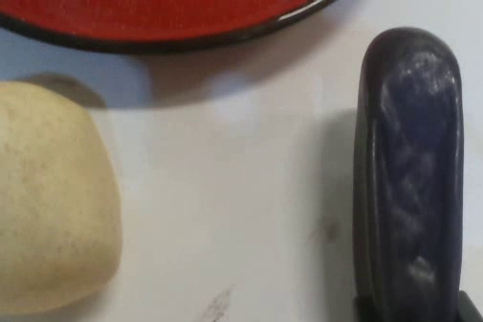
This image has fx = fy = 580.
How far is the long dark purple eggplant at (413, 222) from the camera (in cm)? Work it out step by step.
Real size: about 3.2 cm
Edge pixels: (354, 222), (461, 222)
Apparent size = 461 - 354 = 107 px
Depth = focal length * real size / apparent size = 580 * 3.2 / 107 = 17.3 cm
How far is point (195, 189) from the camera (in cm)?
23.6
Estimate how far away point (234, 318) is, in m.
0.221
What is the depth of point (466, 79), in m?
0.262
